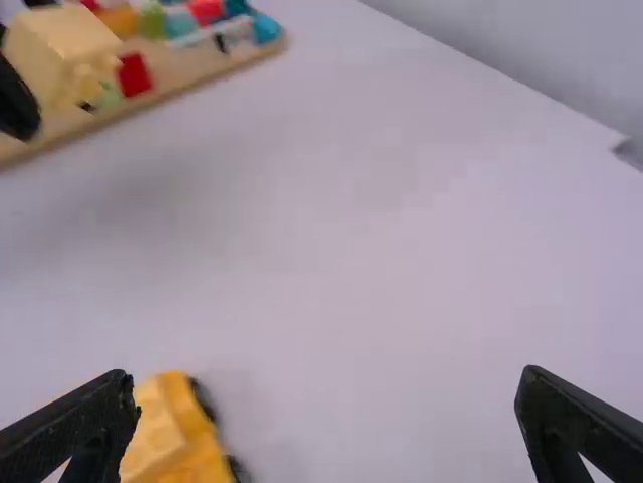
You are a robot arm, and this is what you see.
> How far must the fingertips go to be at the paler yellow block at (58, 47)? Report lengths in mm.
176
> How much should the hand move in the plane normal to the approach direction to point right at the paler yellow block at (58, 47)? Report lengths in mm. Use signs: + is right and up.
-112, 76
